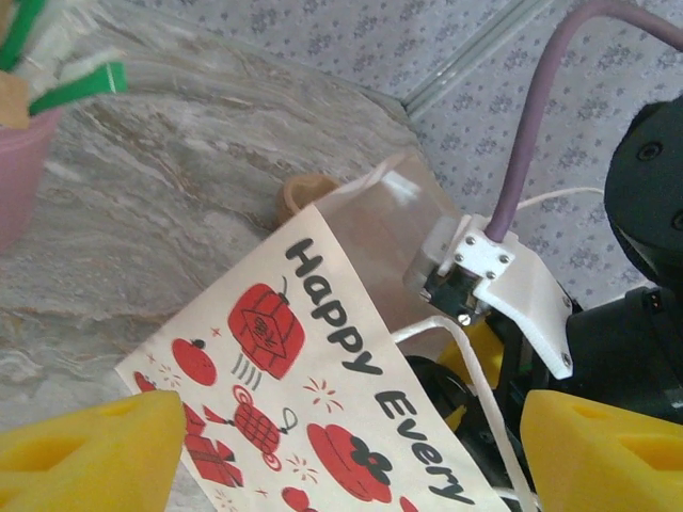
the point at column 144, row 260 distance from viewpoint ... 39.3 cm
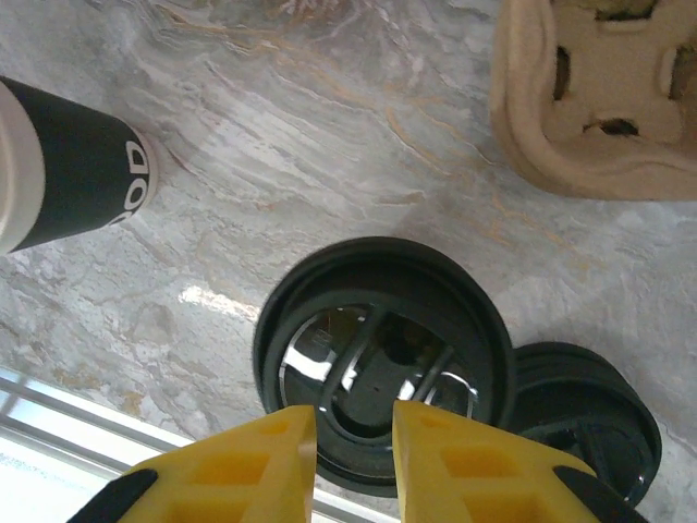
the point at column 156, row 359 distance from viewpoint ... 28.6 cm
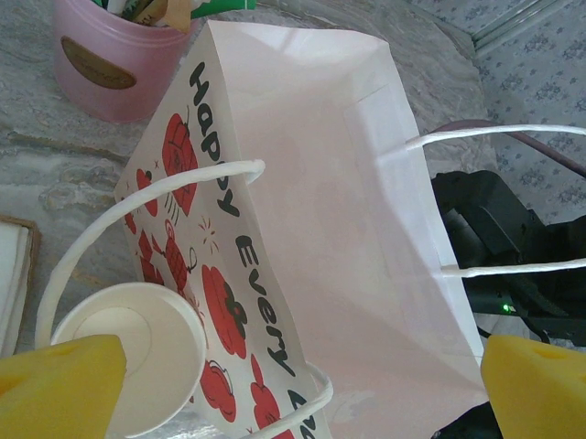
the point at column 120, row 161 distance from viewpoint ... 36.6 cm
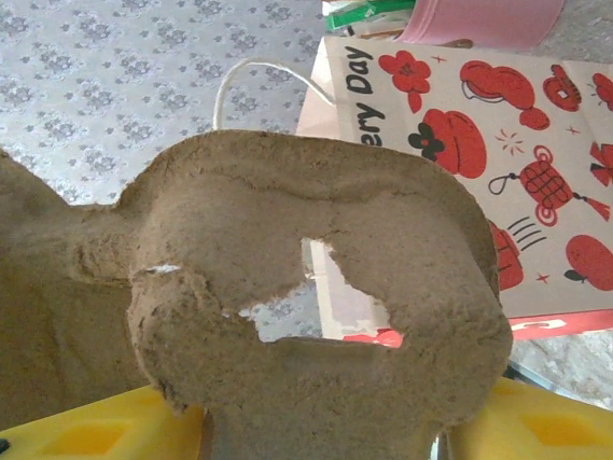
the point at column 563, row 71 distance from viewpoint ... 34.0 cm
